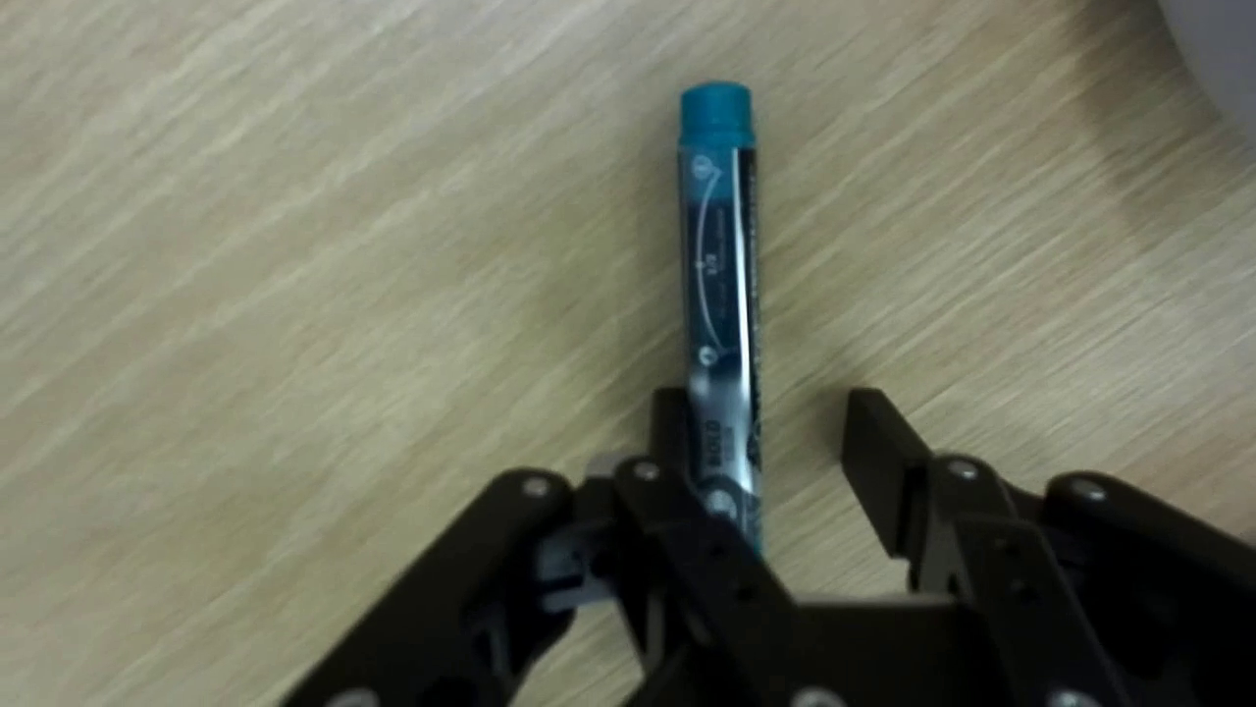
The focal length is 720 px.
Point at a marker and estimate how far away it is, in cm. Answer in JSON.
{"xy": [717, 131], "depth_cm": 13.2}
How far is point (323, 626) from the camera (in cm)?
17.2
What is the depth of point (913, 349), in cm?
16.0
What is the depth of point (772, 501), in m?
0.170
